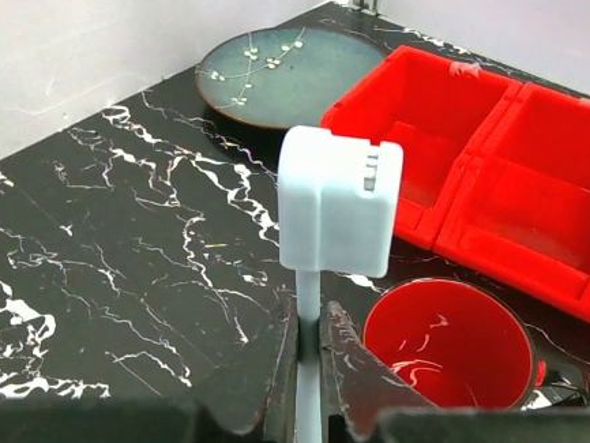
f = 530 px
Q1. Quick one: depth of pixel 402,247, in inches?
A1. Approximately 17.0 in.

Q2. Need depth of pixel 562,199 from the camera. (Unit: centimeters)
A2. Approximately 46.9 cm.

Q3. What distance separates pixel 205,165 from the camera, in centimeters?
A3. Approximately 51.0 cm.

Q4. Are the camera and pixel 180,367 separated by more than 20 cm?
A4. Yep.

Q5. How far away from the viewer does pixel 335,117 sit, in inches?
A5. Approximately 16.9 in.

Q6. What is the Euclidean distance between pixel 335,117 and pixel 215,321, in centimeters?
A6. Approximately 18.5 cm.

